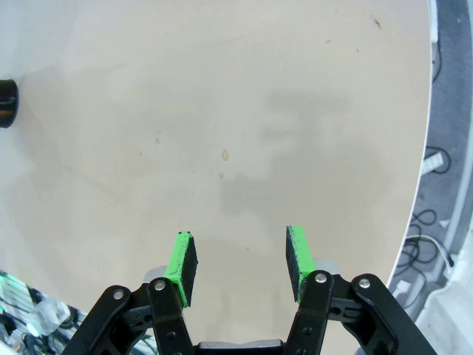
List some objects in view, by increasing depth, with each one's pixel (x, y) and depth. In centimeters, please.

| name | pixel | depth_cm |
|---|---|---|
| black cable | [69, 323] | 53.9 |
| black cable | [57, 336] | 56.5 |
| black cable | [414, 217] | 104.0 |
| black cable | [413, 254] | 107.9 |
| white power adapter | [403, 286] | 111.9 |

